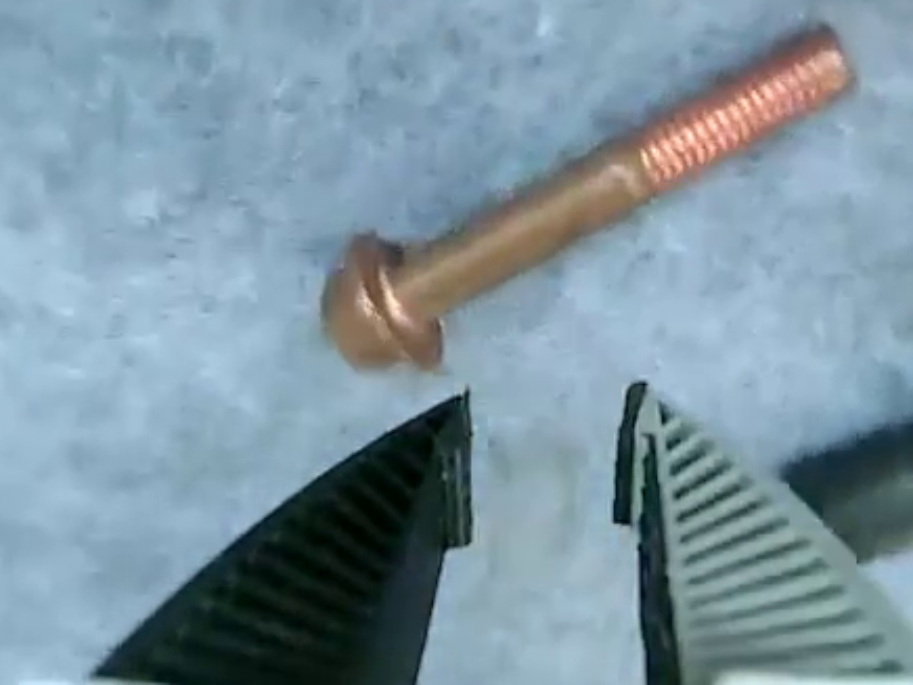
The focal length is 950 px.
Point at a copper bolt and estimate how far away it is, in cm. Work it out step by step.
Position in the image: (574, 200)
Edges: (325, 333), (842, 94)
Apparent size = sqrt((842 - 325)**2 + (333 - 94)**2) = 570 px
True size ~ 7.4 cm
Depth = focal length * true size / apparent size = 950 * 7.4 / 570 = 12.3 cm
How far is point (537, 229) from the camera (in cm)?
12.2
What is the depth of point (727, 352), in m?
0.138
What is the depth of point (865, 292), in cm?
13.1
